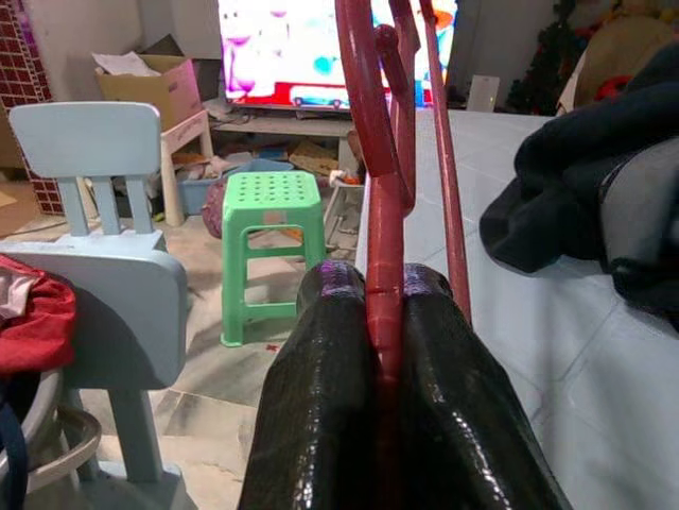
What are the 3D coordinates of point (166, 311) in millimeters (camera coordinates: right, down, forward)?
(-204, 65, 493)

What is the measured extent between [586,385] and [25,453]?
397 mm

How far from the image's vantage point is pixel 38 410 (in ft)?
1.185

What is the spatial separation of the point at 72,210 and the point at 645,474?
4.334 feet

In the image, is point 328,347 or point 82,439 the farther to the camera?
point 82,439

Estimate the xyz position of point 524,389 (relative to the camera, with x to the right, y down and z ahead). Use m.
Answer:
(0.088, 0.064, 0.203)

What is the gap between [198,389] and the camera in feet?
3.574

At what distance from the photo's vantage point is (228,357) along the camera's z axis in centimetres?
118.3

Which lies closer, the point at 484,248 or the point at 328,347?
the point at 328,347

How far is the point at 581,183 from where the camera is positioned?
30.6 cm

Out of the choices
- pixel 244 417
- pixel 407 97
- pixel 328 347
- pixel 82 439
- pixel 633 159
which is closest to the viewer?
pixel 328 347

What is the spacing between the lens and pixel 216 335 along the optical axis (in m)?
1.255

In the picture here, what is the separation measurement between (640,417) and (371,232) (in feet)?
0.623

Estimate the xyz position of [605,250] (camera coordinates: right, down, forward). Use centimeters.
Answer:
(18.5, -0.4, 29.6)

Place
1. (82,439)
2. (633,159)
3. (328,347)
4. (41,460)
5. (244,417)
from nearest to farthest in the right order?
(328,347) → (633,159) → (41,460) → (82,439) → (244,417)

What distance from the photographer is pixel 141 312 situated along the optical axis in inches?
19.35

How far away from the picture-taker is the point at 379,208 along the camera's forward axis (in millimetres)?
80

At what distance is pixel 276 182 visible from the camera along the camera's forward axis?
3.882ft

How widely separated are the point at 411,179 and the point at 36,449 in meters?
0.404

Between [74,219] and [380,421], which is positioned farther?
[74,219]

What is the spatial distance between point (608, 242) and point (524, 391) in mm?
128

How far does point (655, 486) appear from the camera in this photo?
166 millimetres

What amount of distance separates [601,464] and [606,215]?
0.163 metres
